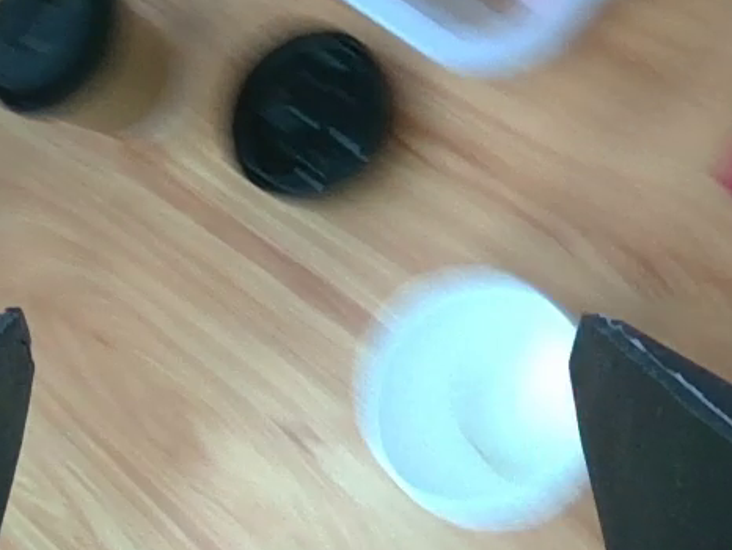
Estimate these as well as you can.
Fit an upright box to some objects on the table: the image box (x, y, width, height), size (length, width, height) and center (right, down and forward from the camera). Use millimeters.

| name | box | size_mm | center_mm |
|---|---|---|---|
| black round lid | [231, 31, 162, 167] | [86, 77, 30] | [-25, -80, 529] |

